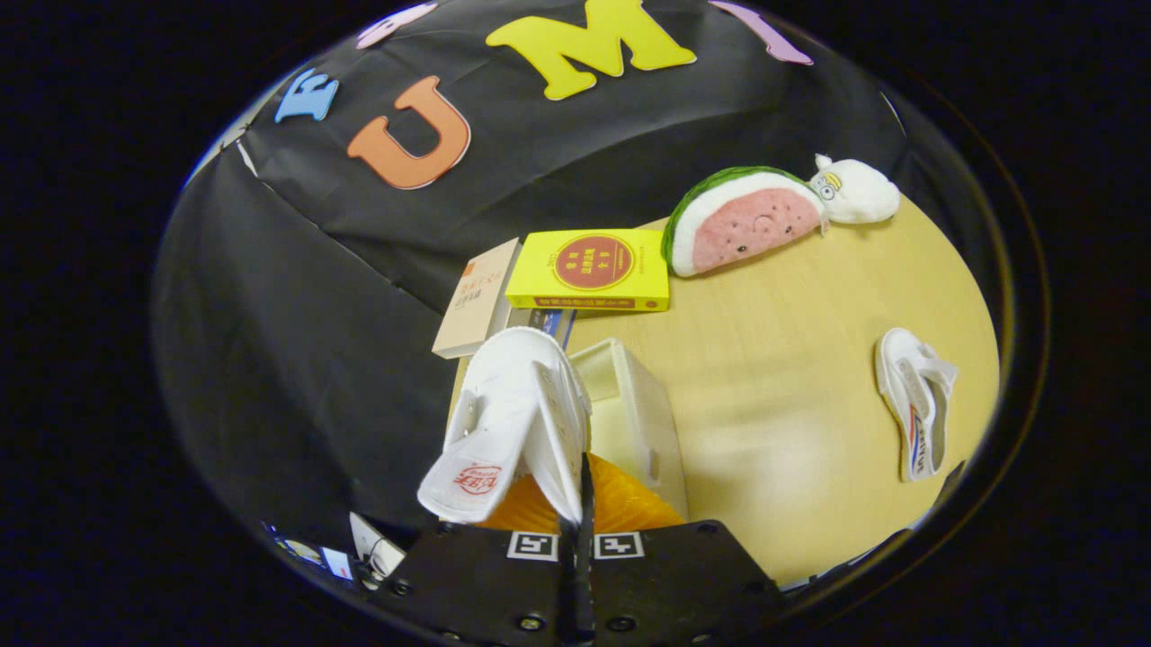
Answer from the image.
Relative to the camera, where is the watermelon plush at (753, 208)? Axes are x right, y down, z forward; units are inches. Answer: (9.9, -8.1, 13.5)
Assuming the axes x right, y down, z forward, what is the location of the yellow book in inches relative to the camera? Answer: (0.1, -4.5, 18.8)
